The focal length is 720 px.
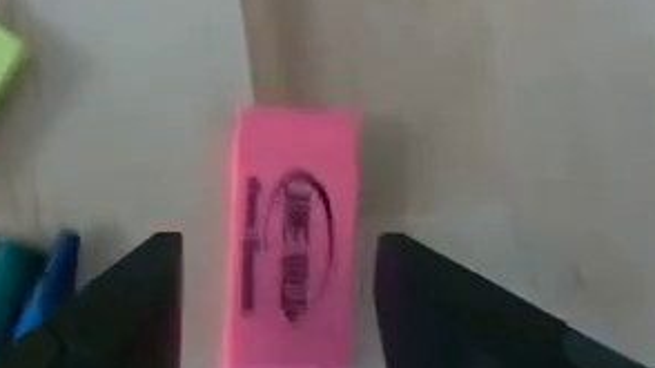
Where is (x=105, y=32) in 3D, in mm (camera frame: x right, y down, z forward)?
(-37, -25, 116)

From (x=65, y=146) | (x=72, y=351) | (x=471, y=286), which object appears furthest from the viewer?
(x=65, y=146)

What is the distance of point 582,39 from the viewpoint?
13.3 cm

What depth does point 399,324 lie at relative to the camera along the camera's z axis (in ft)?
0.318

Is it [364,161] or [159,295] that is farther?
[364,161]

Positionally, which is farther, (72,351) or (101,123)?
(101,123)

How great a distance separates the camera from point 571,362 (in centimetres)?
7.2

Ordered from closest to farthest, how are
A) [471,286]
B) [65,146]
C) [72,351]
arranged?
[72,351] → [471,286] → [65,146]

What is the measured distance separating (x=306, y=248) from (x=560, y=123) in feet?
0.166

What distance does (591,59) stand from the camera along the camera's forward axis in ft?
0.437

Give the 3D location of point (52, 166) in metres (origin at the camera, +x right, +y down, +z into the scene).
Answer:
(-0.046, -0.003, 0.114)

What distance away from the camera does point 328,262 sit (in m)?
0.119

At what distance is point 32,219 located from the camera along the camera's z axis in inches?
4.49

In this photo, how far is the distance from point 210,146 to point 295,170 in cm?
1.5

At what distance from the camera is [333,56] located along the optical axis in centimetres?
12.4

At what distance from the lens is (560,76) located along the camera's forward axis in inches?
5.21

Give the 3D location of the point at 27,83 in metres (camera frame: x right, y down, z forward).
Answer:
(-0.050, -0.017, 0.113)

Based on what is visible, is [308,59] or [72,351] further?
[308,59]

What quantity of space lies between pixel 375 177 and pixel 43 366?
0.239 ft

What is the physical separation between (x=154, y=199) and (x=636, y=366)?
7.5 cm

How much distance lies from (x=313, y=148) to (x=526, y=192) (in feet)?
0.131

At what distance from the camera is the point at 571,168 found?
0.133 metres
